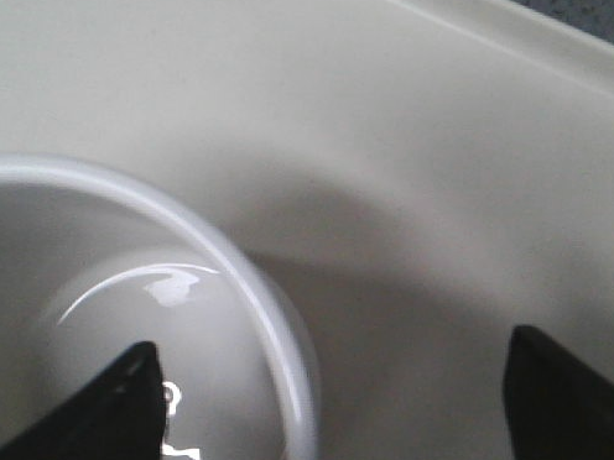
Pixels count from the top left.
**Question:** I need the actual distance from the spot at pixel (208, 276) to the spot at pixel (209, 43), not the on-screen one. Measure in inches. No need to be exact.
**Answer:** Approximately 3 inches

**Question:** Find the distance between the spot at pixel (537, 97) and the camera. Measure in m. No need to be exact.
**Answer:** Approximately 0.18 meters

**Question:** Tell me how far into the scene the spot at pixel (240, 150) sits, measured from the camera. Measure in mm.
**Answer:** Approximately 185 millimeters

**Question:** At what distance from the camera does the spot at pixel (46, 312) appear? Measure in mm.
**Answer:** Approximately 180 millimeters

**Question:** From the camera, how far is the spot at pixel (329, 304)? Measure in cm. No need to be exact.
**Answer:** Approximately 18 centimeters

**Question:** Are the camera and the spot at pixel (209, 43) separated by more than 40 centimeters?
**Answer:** No

